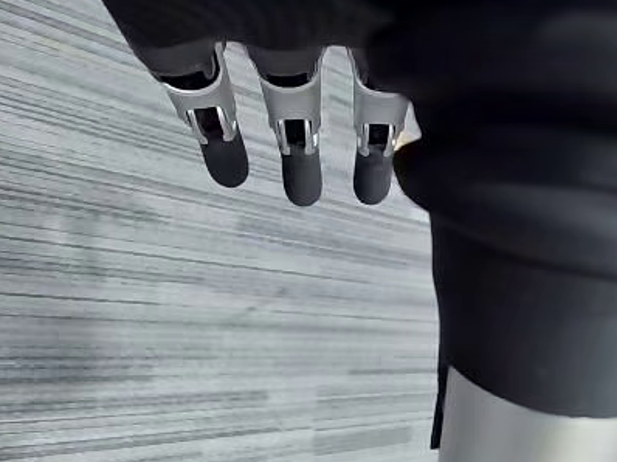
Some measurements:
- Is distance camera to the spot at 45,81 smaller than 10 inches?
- No.
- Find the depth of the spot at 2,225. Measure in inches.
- 22.4 inches.
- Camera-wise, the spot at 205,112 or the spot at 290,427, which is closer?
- The spot at 205,112.
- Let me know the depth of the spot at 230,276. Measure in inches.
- 26.8 inches.
